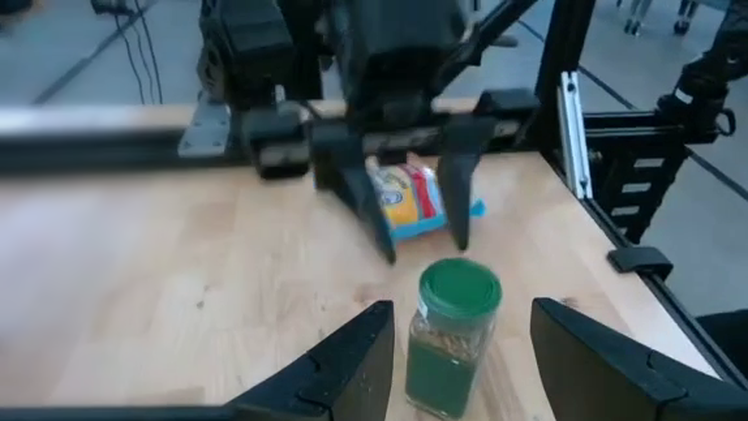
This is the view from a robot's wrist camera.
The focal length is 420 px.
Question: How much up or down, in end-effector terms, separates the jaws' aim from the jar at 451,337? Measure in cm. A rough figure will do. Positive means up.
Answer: -7

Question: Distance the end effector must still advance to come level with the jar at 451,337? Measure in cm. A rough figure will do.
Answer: 10

